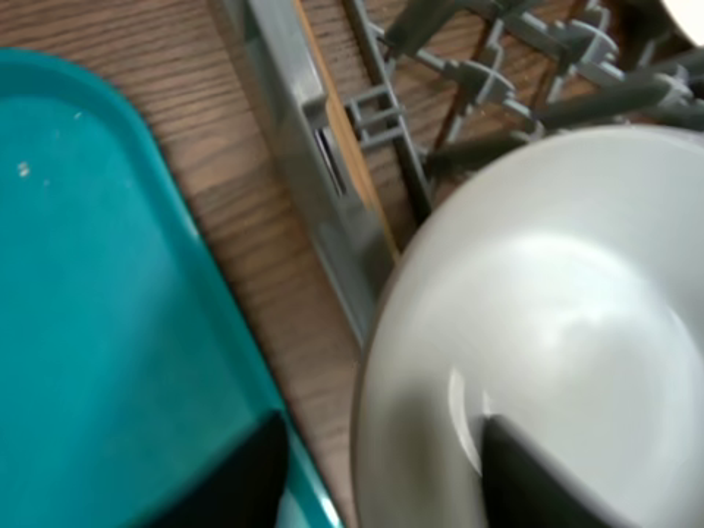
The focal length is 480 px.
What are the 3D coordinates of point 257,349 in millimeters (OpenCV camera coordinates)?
(-41, 38, 215)

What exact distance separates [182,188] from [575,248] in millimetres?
162

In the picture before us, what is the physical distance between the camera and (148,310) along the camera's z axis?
215 millimetres

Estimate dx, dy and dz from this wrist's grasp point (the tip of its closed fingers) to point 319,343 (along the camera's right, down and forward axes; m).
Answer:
(-0.021, 0.004, 0.133)

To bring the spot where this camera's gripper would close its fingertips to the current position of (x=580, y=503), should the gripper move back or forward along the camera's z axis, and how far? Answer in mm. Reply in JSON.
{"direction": "back", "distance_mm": 37}

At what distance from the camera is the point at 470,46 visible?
8.36 inches

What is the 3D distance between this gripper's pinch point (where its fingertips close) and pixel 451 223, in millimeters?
46

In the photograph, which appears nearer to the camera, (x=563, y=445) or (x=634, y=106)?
(x=563, y=445)

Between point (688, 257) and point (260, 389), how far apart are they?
7.01 inches

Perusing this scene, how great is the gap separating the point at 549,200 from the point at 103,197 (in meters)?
0.178

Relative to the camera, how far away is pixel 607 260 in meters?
0.117

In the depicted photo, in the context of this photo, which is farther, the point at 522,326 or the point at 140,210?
the point at 140,210

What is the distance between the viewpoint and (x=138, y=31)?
7.83 inches

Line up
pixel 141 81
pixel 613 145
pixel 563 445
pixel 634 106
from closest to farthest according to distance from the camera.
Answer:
pixel 613 145 < pixel 563 445 < pixel 634 106 < pixel 141 81

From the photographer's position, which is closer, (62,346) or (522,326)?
(522,326)

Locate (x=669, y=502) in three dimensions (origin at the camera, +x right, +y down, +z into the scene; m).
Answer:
(0.082, 0.061, 0.116)

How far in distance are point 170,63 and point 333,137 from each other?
12.0cm

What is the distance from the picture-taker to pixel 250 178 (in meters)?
0.213

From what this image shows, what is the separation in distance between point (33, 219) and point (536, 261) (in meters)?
0.196

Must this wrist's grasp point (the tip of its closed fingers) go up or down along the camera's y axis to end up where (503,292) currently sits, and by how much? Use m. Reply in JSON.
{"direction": "up", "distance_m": 0.027}

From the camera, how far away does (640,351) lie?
121 mm

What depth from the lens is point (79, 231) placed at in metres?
0.205

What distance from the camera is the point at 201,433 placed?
226mm

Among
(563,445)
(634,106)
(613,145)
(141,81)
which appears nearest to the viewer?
(613,145)

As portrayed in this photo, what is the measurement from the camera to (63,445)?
0.217m

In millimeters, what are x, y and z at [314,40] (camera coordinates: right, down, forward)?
(-16, -96, 205)

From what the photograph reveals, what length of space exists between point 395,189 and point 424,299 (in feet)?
0.401
